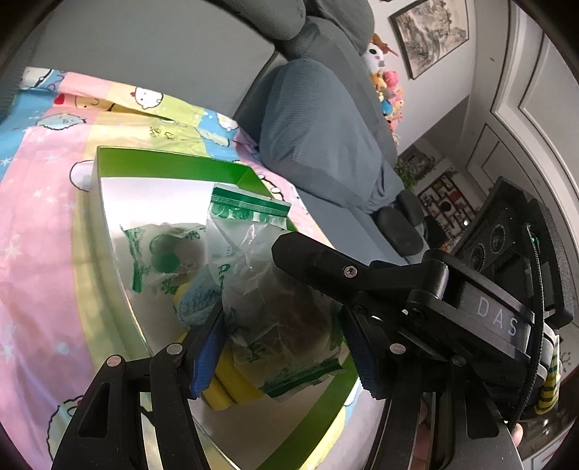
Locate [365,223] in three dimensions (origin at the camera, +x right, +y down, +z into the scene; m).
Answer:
(0.413, -0.122, 1.107)

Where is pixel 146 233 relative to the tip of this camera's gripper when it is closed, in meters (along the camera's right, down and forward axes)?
(-0.108, -0.045, 0.017)

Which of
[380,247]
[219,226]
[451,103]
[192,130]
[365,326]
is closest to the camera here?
[365,326]

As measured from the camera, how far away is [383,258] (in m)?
0.91

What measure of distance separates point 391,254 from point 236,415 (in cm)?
116.0

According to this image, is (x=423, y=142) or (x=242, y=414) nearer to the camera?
(x=242, y=414)

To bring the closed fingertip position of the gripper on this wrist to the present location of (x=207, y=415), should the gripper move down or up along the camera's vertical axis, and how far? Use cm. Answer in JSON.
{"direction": "down", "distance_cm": 9.4}

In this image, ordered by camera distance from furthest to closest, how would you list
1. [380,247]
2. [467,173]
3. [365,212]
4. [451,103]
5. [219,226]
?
[467,173]
[451,103]
[365,212]
[380,247]
[219,226]

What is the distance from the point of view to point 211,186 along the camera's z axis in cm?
26.8

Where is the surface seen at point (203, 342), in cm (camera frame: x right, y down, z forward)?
(-3.2, 3.7, 7.7)

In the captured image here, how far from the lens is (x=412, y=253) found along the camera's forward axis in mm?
1261

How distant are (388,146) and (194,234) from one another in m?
1.40

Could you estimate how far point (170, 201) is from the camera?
235mm

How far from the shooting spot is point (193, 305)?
0.372 ft

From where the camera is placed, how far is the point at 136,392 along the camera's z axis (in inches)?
2.20

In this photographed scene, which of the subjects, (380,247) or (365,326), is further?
(380,247)

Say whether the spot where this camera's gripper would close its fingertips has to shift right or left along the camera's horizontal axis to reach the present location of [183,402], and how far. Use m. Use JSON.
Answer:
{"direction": "left", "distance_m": 0.030}

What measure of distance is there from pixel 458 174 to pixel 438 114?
2.77 m

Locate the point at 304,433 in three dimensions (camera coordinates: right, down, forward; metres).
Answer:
(0.013, 0.131, 0.117)

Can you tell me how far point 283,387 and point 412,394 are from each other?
3.00 inches

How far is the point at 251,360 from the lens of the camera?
0.10 meters

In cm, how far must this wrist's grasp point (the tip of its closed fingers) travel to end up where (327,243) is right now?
38.2

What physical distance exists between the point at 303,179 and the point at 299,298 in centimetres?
53.2

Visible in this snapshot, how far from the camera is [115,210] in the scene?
176mm

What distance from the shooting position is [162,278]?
0.13 meters

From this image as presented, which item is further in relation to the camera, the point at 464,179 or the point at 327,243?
the point at 464,179

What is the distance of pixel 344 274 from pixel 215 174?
0.751 ft
